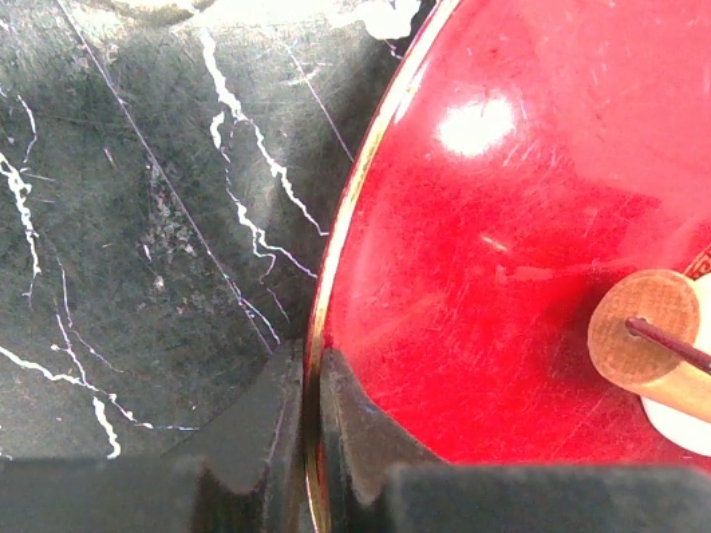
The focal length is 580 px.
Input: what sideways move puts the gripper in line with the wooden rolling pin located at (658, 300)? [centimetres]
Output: Right by 9.1 cm.
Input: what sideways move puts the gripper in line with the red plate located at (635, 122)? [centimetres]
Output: Right by 8.3 cm.
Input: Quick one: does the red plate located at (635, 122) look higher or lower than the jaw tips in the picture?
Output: Higher.
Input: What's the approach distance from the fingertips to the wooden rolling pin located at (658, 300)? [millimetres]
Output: 12 mm.
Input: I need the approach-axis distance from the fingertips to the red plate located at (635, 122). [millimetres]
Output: 45 mm.
